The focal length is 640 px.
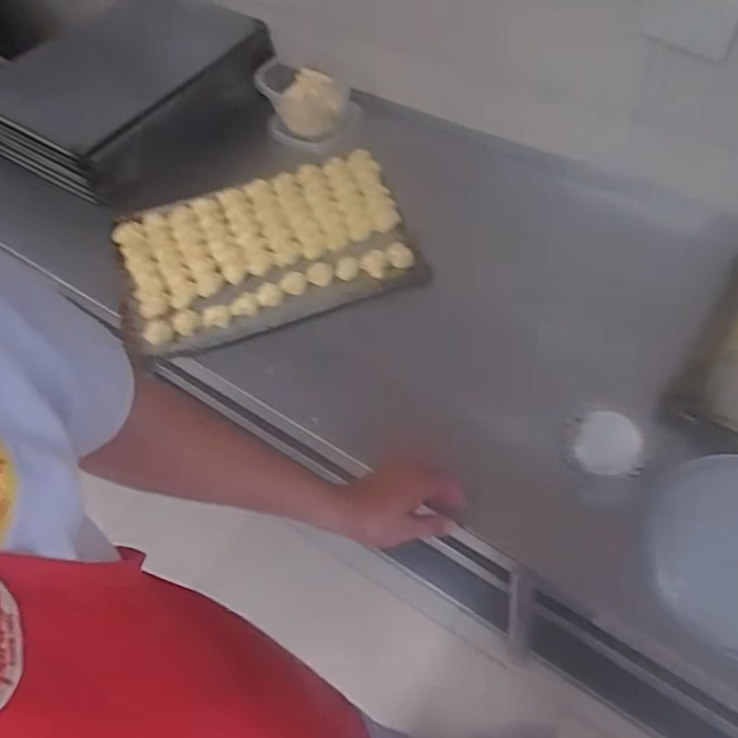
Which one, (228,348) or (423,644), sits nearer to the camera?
(228,348)

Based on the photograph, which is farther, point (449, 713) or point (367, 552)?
point (367, 552)

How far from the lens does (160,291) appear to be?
1016mm

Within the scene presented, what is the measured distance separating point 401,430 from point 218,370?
270 mm

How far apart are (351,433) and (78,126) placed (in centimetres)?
132.6

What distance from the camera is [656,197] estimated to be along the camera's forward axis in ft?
3.283

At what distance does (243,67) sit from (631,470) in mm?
963

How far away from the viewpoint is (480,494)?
30.67 inches

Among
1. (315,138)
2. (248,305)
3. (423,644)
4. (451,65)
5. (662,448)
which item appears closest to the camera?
(662,448)

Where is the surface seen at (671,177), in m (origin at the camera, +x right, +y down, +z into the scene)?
(0.475, -0.301, 0.976)

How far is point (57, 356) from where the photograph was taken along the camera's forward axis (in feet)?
1.099

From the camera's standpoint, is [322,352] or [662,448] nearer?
[662,448]

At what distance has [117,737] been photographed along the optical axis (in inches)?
11.75

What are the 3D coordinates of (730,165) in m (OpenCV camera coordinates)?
(0.527, -0.297, 0.898)

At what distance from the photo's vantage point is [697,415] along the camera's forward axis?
0.724 meters

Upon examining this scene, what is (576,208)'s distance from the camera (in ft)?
3.610

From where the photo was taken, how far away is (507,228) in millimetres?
1198

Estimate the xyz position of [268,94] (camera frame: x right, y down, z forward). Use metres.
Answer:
(-0.172, -0.487, 1.194)

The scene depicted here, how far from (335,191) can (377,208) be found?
0.081 meters

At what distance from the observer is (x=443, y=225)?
49.82 inches

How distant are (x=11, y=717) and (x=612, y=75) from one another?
106.2cm

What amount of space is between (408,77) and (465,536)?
815 mm

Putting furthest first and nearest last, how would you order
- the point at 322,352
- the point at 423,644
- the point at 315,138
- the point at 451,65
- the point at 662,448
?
the point at 423,644 > the point at 315,138 > the point at 451,65 > the point at 322,352 > the point at 662,448
